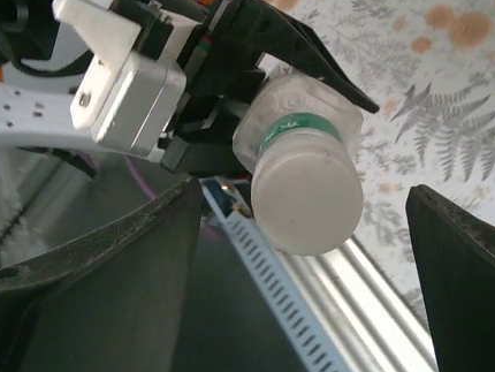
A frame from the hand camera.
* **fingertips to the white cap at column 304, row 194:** 0.7 cm
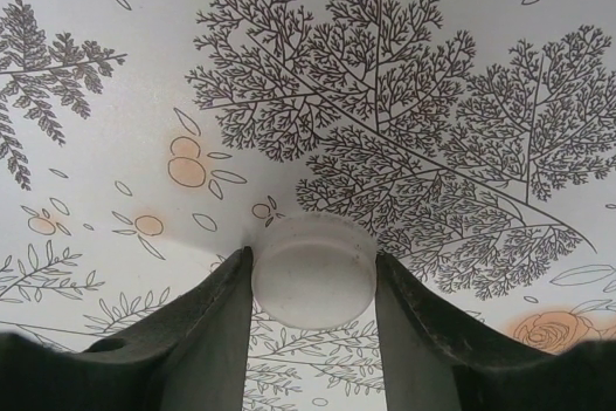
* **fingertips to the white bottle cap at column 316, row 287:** 1.3 cm
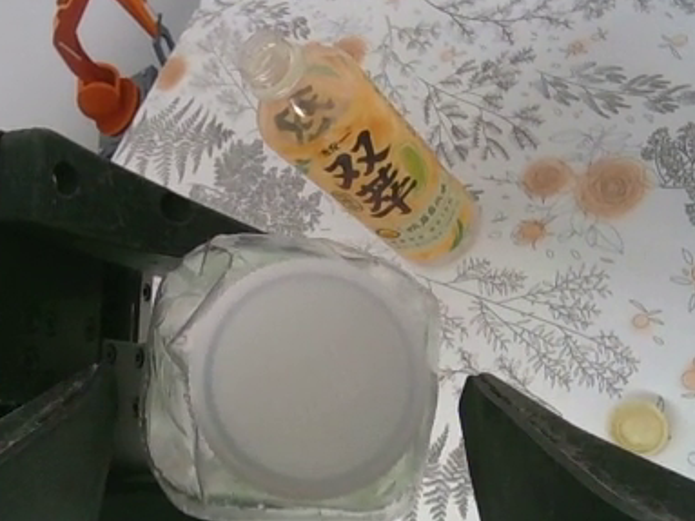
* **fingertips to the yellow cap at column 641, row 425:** 30.7 cm
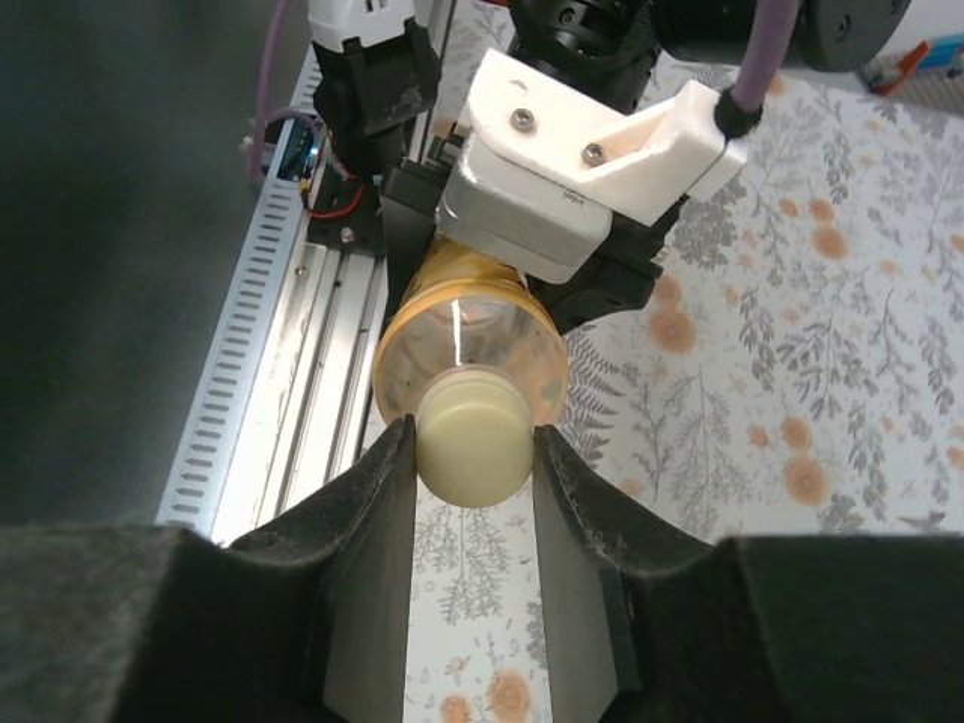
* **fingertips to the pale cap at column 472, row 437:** 0.7 cm
